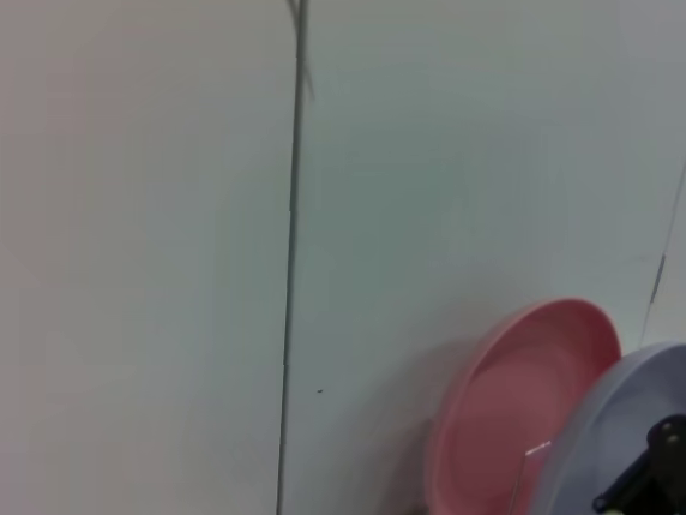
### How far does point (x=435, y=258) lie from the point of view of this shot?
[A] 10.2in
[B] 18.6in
B

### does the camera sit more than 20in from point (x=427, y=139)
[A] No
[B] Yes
A

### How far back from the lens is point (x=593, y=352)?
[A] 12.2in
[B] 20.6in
B

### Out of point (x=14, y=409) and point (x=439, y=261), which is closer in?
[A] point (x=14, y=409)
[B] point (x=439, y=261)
A

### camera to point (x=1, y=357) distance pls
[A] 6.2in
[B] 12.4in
B

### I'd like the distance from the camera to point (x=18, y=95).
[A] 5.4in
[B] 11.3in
B

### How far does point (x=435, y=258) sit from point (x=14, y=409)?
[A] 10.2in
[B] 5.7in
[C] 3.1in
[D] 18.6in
A

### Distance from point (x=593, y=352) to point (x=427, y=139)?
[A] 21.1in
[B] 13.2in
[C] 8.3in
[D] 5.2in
C

